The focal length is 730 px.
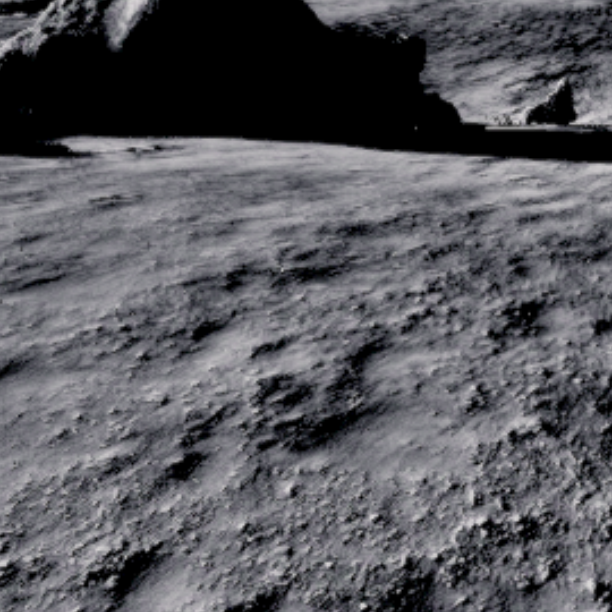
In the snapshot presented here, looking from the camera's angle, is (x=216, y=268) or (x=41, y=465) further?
(x=216, y=268)

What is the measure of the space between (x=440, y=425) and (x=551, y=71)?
54.8m

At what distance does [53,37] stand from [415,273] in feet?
68.2

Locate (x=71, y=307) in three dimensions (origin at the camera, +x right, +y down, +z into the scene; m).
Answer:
(-3.04, 0.10, 10.26)

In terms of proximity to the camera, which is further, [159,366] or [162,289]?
[162,289]

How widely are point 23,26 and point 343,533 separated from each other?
3194 inches

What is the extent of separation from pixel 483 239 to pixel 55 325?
21.0 ft

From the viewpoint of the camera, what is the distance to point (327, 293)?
10.1 meters

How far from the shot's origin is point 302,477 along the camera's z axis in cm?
647

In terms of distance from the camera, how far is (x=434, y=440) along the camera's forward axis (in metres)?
6.74

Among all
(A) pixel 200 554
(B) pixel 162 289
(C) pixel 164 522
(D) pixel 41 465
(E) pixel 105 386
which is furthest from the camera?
(B) pixel 162 289

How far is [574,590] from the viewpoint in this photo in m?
4.88

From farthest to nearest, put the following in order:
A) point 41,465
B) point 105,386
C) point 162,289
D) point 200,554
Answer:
point 162,289 > point 105,386 > point 41,465 > point 200,554

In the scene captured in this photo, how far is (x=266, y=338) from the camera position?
902 cm

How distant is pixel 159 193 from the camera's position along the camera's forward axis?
15.0 m

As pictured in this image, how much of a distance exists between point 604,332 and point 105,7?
2384 centimetres

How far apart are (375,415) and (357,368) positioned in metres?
1.01

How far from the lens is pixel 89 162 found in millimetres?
18026

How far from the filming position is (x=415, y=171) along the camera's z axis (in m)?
17.0

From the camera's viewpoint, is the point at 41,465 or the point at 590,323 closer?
the point at 41,465

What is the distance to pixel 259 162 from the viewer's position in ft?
58.4

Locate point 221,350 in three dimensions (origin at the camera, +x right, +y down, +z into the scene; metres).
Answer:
(-0.96, 0.57, 8.85)

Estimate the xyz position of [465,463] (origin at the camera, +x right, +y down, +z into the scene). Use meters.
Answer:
(1.47, 1.45, 6.37)
